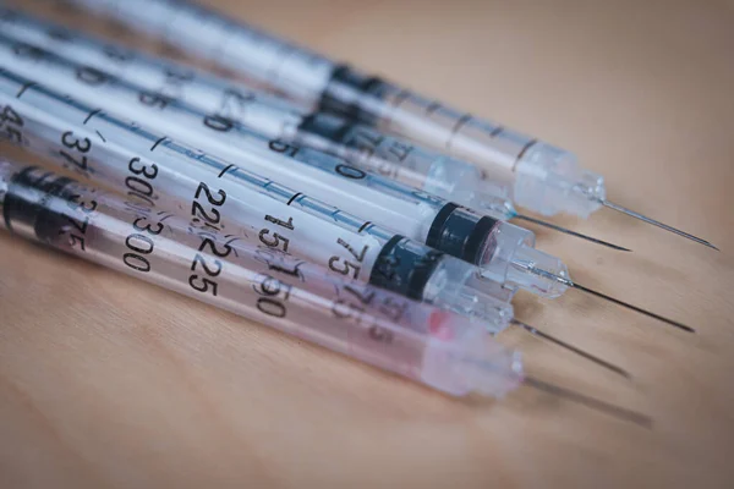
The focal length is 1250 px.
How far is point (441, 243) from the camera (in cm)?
11.3
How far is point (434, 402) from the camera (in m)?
0.104
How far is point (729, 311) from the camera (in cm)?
11.3
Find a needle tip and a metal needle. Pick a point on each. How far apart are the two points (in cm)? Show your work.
Needle tip: pixel (571, 232), depth ≈ 11.7 cm
Metal needle: pixel (604, 296), depth ≈ 10.8 cm
Offset in the image plane ≈ 0.6 cm
Depth offset = 11.7 - 10.8 = 0.9 cm
Straight-line distance = √(offset in the image plane² + depth offset²) = √(0.6² + 0.9²) = 1.1 cm
